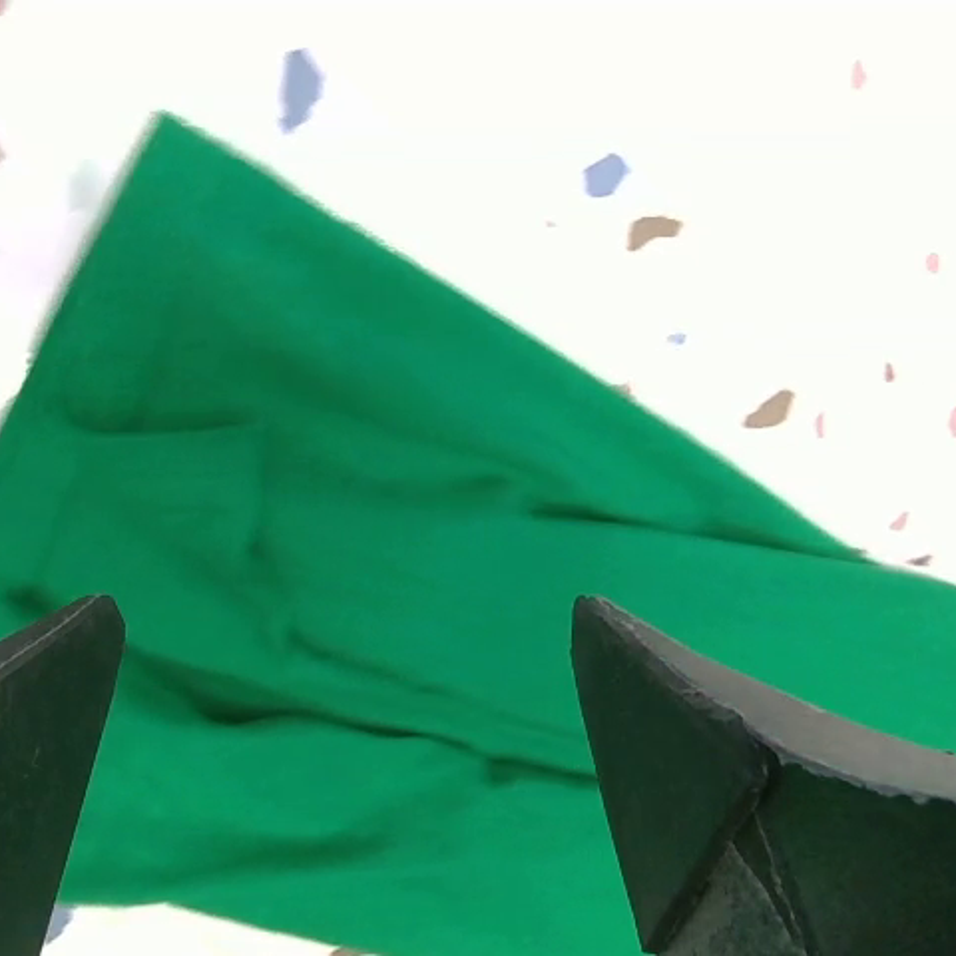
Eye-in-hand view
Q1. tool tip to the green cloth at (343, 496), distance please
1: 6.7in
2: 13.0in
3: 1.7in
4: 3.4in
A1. 4

